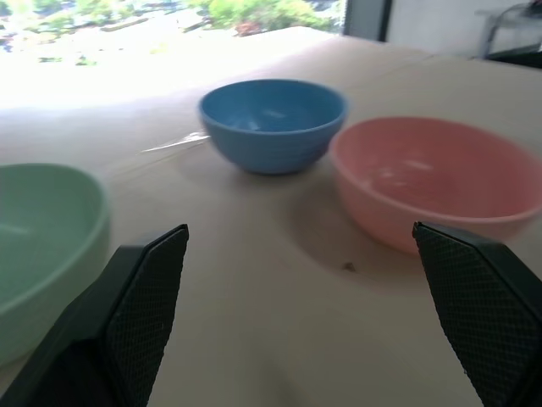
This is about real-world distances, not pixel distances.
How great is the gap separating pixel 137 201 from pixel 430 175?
0.813 ft

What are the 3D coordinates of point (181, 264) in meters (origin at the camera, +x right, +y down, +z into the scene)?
(-0.026, 0.017, 0.096)

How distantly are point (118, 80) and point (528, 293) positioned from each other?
67.1 centimetres

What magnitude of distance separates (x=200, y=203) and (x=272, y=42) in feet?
2.19

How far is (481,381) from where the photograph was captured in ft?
0.23

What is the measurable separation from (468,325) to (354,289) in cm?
12.8

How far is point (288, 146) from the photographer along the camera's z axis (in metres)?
0.25

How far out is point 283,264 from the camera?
8.73 inches

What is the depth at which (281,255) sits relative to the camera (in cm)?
22.8

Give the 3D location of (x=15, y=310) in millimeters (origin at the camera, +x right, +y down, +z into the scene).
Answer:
(-102, 42, 132)

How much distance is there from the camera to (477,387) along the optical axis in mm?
72

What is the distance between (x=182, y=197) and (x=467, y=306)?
0.828ft

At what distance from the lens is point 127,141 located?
0.40m

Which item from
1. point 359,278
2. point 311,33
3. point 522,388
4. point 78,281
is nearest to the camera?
point 522,388

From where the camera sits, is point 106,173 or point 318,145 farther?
point 106,173

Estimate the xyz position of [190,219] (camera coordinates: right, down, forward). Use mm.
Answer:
(-64, 11, 268)

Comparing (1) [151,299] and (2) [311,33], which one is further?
(2) [311,33]

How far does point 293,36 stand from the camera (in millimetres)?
878

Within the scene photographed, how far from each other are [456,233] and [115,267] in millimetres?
82

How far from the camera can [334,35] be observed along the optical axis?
2.837ft

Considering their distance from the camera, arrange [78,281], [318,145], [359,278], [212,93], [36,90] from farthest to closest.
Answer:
[36,90] → [212,93] → [318,145] → [359,278] → [78,281]

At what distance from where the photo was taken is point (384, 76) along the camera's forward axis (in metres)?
0.57

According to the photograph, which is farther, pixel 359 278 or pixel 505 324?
pixel 359 278
